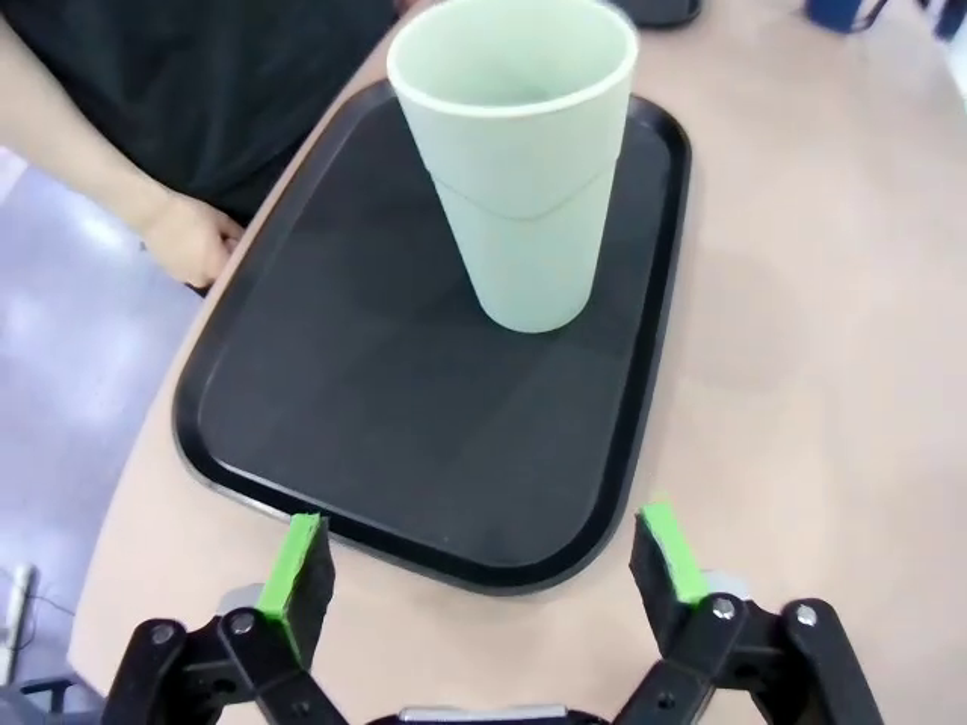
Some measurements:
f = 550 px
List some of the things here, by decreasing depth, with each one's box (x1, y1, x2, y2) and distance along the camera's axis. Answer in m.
- black tray: [174, 83, 690, 594], 0.302 m
- light green cup: [387, 0, 638, 332], 0.150 m
- black object: [101, 517, 882, 725], 0.077 m

